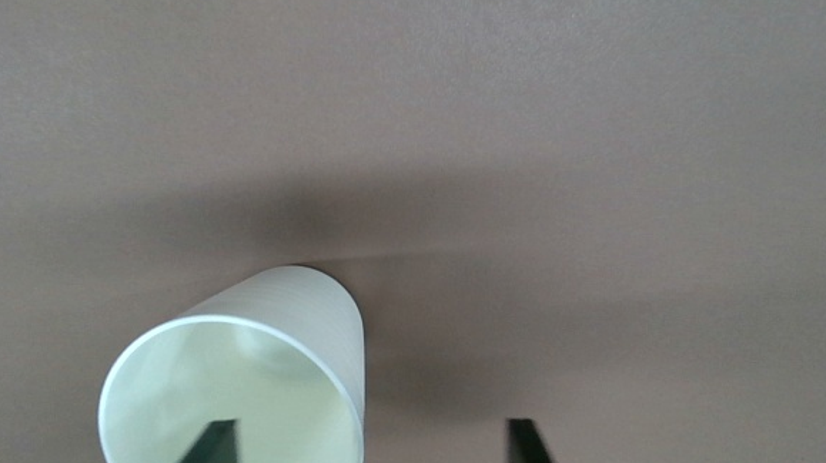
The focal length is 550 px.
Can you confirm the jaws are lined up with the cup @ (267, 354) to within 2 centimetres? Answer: No.
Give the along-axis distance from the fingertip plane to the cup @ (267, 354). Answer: 6.7 centimetres.
